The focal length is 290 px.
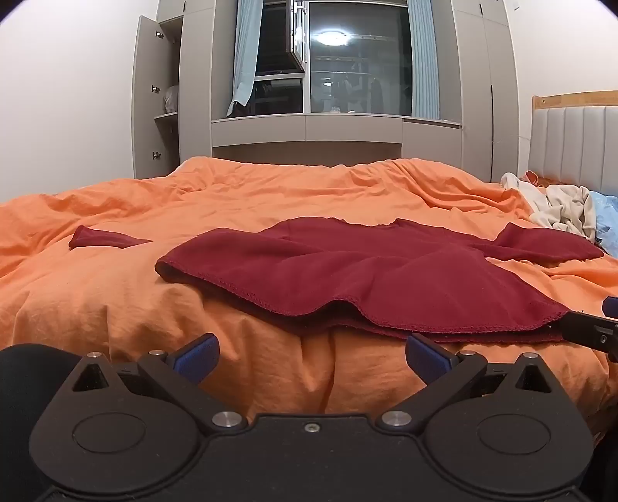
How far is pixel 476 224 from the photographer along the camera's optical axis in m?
0.646

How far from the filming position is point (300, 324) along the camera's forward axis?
0.204 metres

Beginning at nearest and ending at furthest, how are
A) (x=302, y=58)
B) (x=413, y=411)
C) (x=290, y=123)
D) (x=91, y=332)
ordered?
(x=413, y=411), (x=91, y=332), (x=290, y=123), (x=302, y=58)

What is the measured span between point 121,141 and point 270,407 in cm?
209.3

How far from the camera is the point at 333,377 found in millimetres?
193

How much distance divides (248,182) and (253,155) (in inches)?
37.28

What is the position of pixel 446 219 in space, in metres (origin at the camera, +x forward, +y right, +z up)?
(0.734, 0.369, 0.129)

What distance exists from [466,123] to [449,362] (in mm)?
2211

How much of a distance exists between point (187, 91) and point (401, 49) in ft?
6.961

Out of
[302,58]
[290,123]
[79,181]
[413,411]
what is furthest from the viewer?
[302,58]

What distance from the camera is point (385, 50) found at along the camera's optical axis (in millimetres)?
2256

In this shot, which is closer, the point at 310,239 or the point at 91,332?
the point at 91,332

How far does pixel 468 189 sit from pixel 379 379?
0.989m

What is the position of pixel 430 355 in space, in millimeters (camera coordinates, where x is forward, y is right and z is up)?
(111, 50, -38)

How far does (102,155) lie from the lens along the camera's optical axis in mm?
1397

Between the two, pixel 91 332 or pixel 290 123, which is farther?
pixel 290 123

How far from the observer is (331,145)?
195.5cm

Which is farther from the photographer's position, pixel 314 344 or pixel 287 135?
pixel 287 135

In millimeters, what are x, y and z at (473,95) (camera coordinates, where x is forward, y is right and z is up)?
(1615, 1184, 1256)

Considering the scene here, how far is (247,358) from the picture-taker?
0.666ft

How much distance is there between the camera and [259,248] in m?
0.291

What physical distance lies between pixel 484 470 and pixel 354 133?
2028 mm

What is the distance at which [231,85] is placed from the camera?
201.5 centimetres
